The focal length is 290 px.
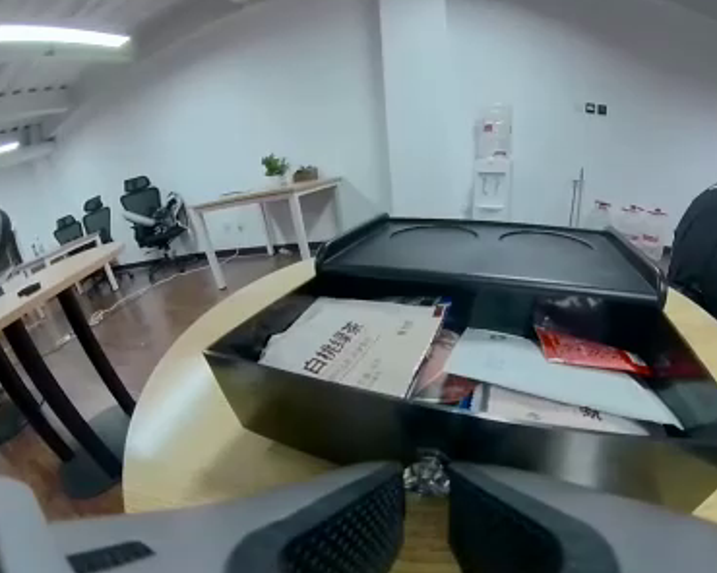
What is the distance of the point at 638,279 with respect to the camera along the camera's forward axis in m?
0.134

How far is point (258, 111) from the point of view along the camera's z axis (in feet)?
9.179

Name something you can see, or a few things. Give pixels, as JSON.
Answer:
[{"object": "small metal knob", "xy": [421, 473]}]

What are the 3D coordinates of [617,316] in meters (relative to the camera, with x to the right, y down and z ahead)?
(0.149, 0.014, 0.129)

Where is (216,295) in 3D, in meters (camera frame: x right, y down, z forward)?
(-1.216, 0.056, 2.480)

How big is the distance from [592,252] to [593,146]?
2.847m

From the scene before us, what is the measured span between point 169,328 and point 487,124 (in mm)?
2882

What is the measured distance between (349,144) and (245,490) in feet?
9.667

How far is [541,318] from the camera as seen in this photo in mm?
148

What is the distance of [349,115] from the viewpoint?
259.6 centimetres

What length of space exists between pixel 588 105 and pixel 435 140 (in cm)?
139.6

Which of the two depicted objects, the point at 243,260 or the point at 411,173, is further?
the point at 243,260

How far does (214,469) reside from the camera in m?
0.148

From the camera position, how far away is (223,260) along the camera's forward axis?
134.23 inches

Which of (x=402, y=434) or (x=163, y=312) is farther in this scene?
(x=163, y=312)

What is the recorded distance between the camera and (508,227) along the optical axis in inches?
9.34

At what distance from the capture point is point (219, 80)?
9.059 feet
